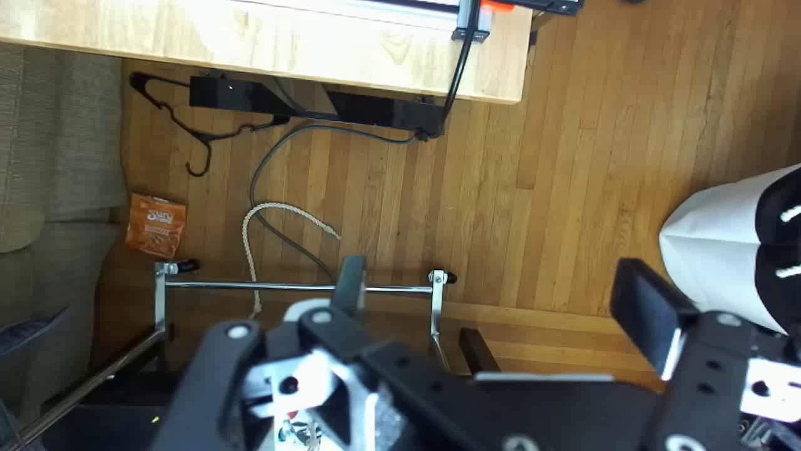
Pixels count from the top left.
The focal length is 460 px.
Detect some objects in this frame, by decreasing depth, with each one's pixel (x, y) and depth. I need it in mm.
orange snack bag: [156, 227], 1216 mm
metal rack: [158, 340], 1138 mm
white and black basket: [734, 247], 1084 mm
beige fabric couch: [61, 175], 960 mm

